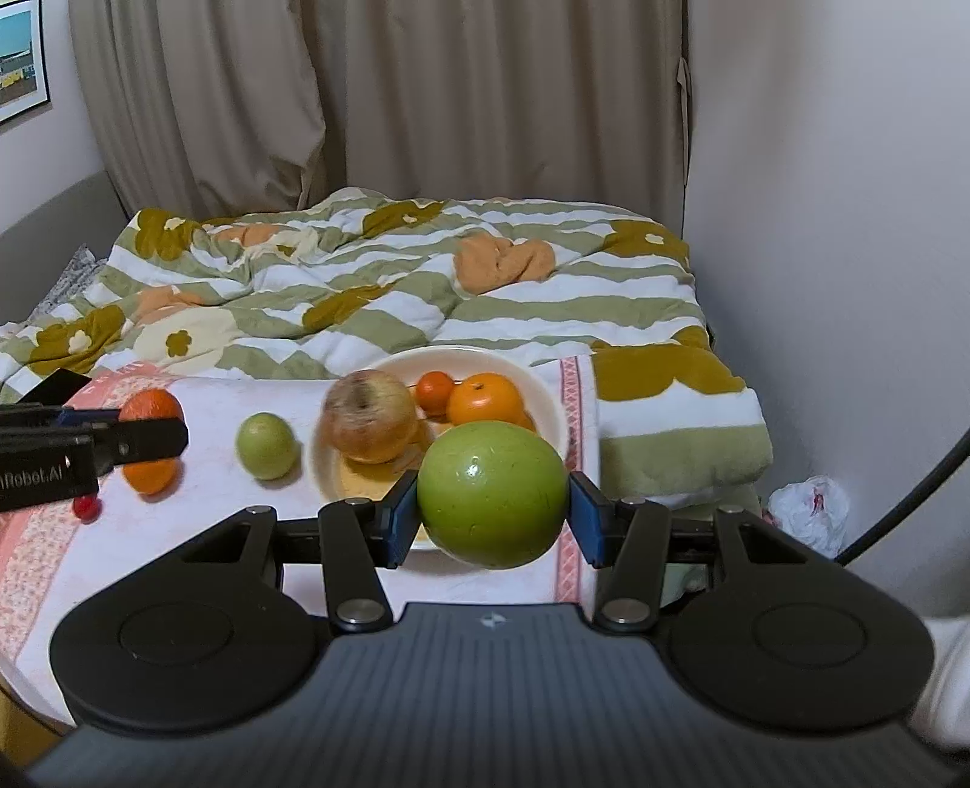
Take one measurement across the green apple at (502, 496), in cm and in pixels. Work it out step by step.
Physical span ≈ 4.2 cm
Edge pixels: (418, 475), (565, 512)
Span in the image = sqrt((565 - 418)^2 + (512 - 475)^2) = 152 px
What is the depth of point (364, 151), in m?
1.315
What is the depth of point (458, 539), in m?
0.116
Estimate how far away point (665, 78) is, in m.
1.026
